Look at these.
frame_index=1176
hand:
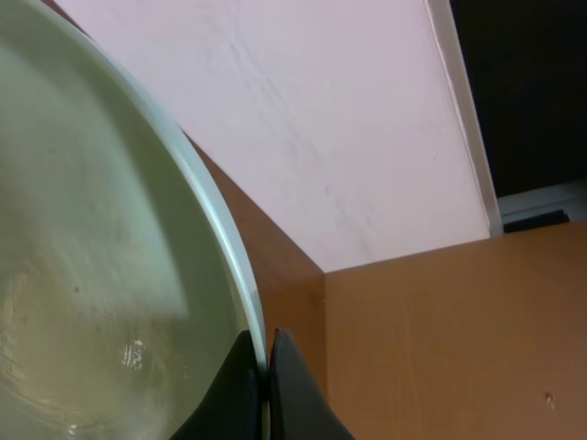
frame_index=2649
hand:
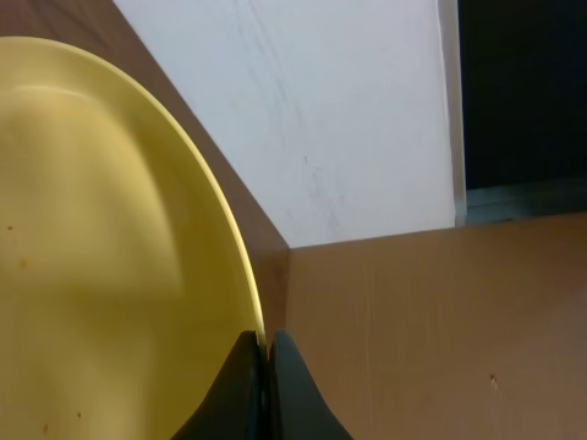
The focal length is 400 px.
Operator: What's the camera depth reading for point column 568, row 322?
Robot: Looks like 665 mm.
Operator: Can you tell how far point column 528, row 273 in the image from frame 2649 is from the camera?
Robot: Close to 724 mm.
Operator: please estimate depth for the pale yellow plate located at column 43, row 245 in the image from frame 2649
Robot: 125 mm, roughly.
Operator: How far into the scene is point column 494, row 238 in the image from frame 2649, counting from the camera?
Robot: It's about 779 mm away.
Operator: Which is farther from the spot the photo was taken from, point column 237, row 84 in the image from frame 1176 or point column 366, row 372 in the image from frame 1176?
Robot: Point column 366, row 372 in the image from frame 1176 is farther.
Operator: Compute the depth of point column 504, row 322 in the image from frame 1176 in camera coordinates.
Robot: 715 mm.
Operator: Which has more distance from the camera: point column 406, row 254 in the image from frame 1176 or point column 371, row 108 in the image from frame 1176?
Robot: Point column 406, row 254 in the image from frame 1176 sits farther back.
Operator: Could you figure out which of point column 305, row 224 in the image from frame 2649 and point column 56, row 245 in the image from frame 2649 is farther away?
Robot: It would be point column 305, row 224 in the image from frame 2649.
